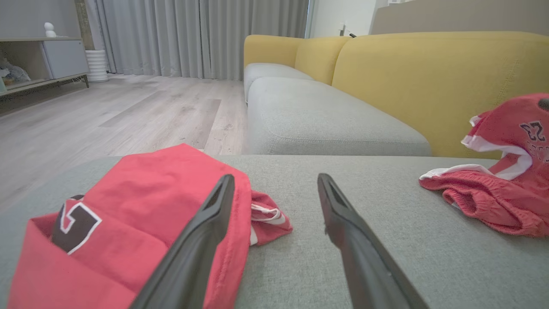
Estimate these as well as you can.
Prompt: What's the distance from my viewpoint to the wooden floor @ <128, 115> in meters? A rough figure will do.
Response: Close to 1.5m.

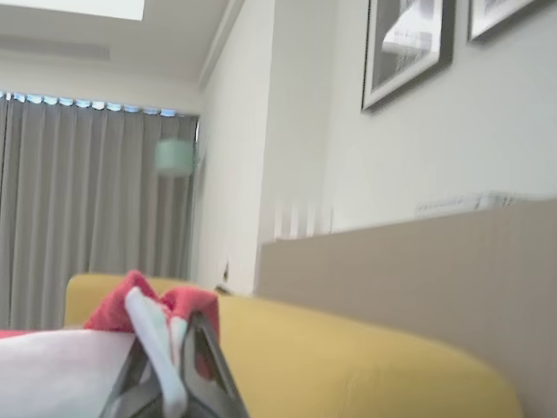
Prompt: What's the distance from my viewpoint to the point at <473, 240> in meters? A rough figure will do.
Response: Close to 0.8m.

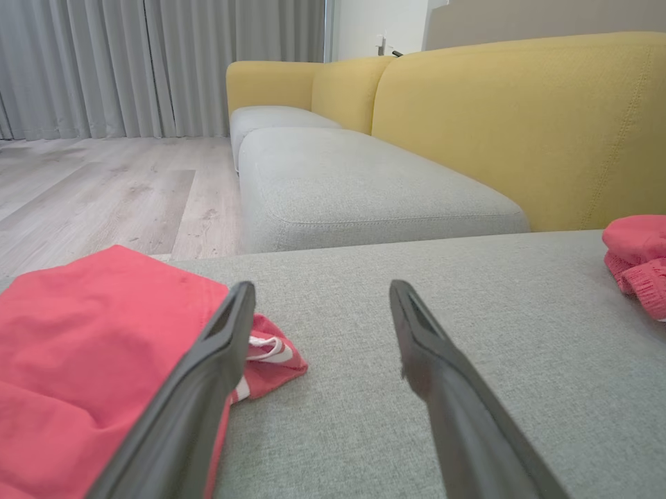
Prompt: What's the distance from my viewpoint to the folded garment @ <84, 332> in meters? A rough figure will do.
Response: Close to 0.2m.

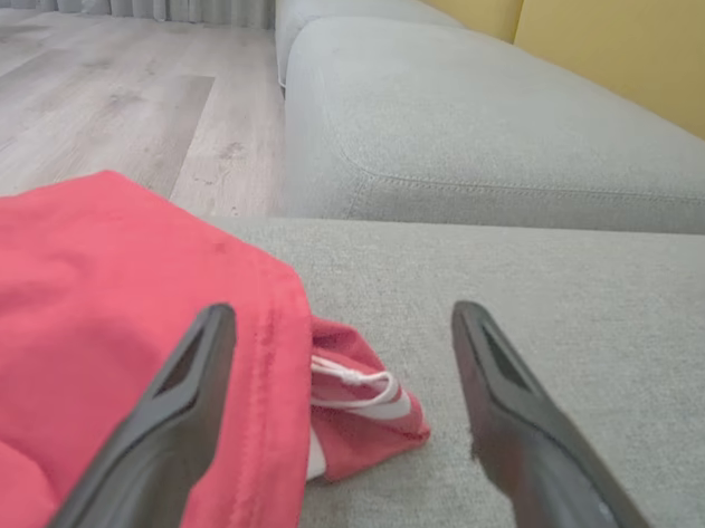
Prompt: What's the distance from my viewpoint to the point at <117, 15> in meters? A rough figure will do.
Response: Close to 3.1m.

